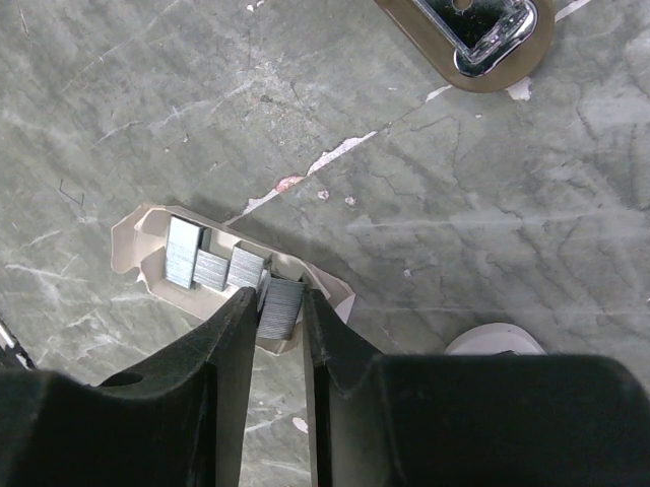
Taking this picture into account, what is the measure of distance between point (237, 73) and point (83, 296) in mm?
128

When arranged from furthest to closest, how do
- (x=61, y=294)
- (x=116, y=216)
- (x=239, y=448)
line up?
(x=61, y=294) > (x=116, y=216) > (x=239, y=448)

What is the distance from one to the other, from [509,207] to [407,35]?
0.054 meters

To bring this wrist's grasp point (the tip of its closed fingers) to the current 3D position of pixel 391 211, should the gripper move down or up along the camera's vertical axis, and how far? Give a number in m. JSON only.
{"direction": "up", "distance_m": 0.028}

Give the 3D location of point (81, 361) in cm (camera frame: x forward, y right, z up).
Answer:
(21.1, -12.1, -5.9)

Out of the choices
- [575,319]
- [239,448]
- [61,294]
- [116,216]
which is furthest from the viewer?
[61,294]

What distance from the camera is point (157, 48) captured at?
14.1cm

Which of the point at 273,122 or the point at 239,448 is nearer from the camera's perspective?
the point at 239,448

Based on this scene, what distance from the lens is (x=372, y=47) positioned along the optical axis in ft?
0.397

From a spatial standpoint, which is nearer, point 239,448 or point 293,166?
point 239,448

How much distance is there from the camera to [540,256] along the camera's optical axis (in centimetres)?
12.7

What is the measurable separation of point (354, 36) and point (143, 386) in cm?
10.3

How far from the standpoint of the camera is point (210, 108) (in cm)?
14.2

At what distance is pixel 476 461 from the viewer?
1.17 inches

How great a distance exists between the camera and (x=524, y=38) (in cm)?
10.2

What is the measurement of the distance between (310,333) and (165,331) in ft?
0.353

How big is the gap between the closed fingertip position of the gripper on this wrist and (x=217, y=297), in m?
0.030

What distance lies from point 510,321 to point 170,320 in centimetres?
12.9

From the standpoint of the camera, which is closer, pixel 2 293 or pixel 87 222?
pixel 87 222

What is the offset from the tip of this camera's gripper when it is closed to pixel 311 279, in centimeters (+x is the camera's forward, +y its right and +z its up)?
(0.0, 1.1, 0.6)

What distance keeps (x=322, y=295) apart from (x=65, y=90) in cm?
12.4

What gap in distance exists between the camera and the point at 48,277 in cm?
19.7

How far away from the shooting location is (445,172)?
0.416ft

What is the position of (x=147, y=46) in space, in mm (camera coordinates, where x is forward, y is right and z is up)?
(142, -59, 66)

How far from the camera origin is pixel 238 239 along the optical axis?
15.4 centimetres

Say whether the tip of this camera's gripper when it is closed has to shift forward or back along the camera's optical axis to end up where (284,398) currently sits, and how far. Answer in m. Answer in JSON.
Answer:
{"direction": "forward", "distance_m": 0.027}

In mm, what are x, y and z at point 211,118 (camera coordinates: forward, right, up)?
(143, -38, 41)
